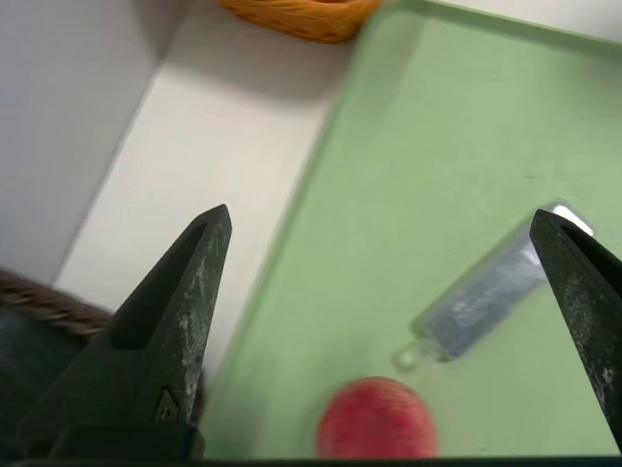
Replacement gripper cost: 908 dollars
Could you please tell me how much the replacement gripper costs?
908 dollars
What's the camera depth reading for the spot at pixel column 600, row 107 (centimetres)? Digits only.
28.0
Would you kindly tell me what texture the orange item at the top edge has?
A woven, wicker-like texture
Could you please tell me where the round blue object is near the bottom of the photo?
The round object near the bottom is pinkish-red rather than blue, and it is on the green surface.
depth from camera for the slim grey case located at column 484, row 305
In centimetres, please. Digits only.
26.1
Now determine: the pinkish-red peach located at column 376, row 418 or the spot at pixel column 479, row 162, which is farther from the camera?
spot at pixel column 479, row 162
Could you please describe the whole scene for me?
A green tray-like surface lies on a white surface, holding a round pinkish-red object and a slim grey object with a small pale tip. Parts of an orange woven basket and a dark brown woven item show at the edges. Two dark gripper fingers reach in from the left and right.
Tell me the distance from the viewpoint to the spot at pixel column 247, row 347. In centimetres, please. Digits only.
30.5
